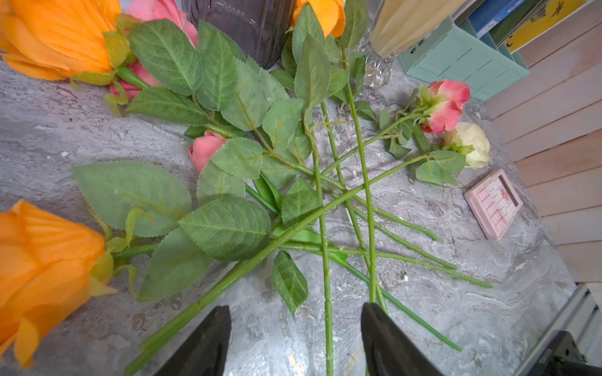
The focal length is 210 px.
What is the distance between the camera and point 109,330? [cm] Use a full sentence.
Looking through the camera, point 109,330 is about 12.2 centimeters away.

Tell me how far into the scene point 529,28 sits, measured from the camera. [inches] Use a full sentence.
The distance from the camera to point 529,28 is 17.3 inches.

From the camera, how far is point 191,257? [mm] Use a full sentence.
Point 191,257 lies at roughly 129 millimeters from the camera.

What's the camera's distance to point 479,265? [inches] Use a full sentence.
Point 479,265 is at a depth of 11.9 inches.

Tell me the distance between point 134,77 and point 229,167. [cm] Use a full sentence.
The real-world distance between point 134,77 and point 229,167 is approximately 8.5 centimeters.

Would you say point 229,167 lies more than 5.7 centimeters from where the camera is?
Yes.

